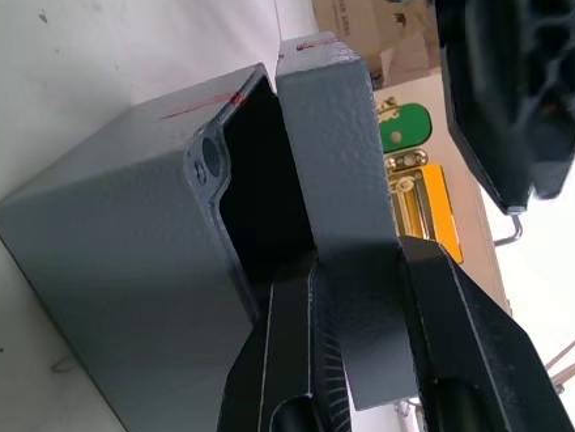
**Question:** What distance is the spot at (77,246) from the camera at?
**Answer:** 9.5 centimetres

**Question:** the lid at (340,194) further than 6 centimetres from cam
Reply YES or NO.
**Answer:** YES

